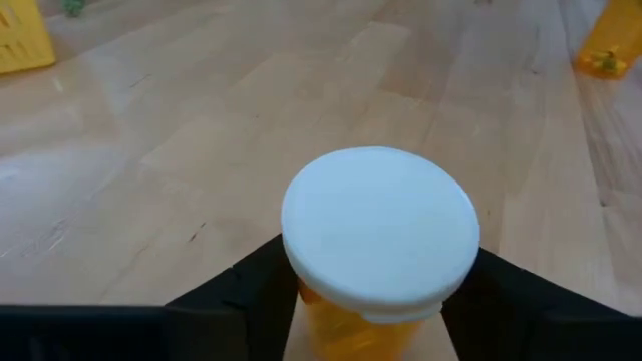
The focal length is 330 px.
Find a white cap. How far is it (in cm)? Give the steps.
Position in the image: (379, 224)
Opposite edges: (289, 186), (466, 274)
Span in pixels = √((466 − 289)² + (274 − 186)²) = 198 px
Physical span ≈ 4.3 cm
Distance from the camera = focal length × physical span / span in pixels = 330 × 4.3 / 198 = 7.2 cm
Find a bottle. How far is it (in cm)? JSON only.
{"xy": [612, 49], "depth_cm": 25.4}
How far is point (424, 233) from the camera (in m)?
0.07
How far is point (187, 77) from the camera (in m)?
0.24
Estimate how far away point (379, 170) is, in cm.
8.3
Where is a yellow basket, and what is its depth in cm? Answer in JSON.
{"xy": [25, 43], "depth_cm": 22.4}
